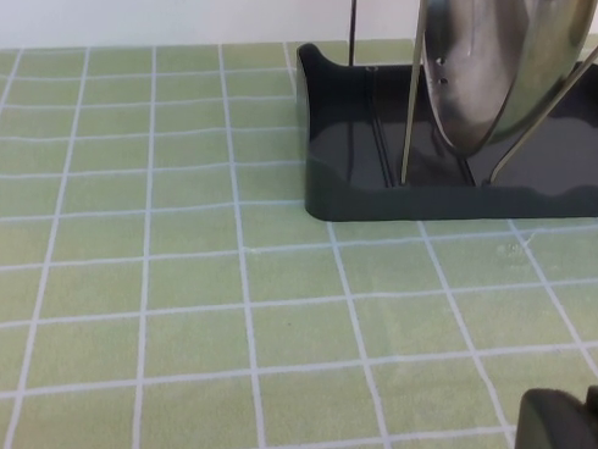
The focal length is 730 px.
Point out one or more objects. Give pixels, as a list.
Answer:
- rack [392,186]

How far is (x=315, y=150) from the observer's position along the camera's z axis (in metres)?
0.494

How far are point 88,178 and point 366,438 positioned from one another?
0.830 feet

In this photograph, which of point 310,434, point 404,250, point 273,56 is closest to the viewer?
point 310,434

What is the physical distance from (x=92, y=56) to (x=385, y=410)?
41.3cm

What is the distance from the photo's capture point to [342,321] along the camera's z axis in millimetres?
362

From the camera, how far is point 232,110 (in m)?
0.533

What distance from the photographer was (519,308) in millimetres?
369

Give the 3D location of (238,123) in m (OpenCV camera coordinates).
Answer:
(-0.042, -0.070, 0.518)

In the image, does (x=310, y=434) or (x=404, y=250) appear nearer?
(x=310, y=434)

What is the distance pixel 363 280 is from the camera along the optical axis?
386 millimetres

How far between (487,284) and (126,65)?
1.152ft

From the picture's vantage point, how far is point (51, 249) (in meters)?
0.406

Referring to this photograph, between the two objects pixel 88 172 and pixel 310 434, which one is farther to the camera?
pixel 88 172

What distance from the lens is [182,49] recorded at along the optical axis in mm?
616

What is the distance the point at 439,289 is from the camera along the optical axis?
0.380 metres

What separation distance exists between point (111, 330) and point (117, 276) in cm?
4.0

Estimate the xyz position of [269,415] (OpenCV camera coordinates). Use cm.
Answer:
(-1.3, 8.3, 31.5)
